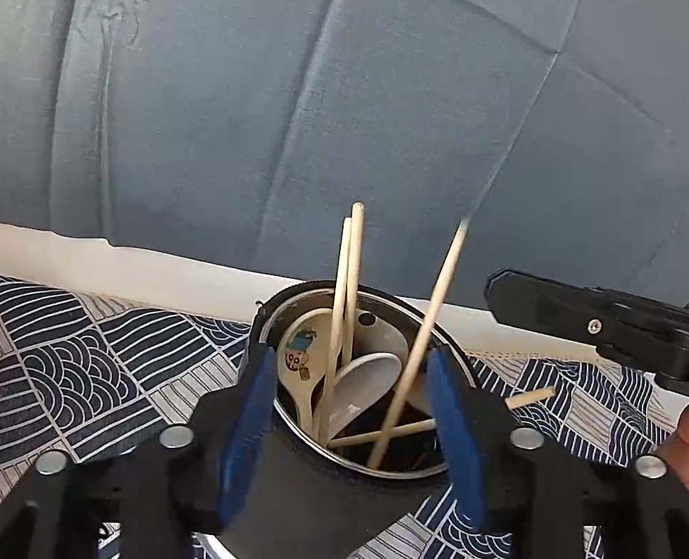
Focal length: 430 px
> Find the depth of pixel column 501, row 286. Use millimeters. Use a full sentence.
Pixel column 501, row 286 has a depth from the camera of 148 mm.
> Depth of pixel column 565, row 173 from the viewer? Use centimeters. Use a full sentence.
Pixel column 565, row 173 sits 40.6 cm from the camera.
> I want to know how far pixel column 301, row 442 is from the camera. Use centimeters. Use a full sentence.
Pixel column 301, row 442 sits 13.6 cm from the camera.
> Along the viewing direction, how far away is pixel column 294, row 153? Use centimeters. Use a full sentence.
From where the picture was taken, pixel column 294, row 153 is about 34.9 cm away.
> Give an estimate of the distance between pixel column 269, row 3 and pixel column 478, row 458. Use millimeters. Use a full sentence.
A straight line from pixel column 269, row 3 to pixel column 478, row 458 would be 308 mm long.
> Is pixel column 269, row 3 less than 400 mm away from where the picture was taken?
yes
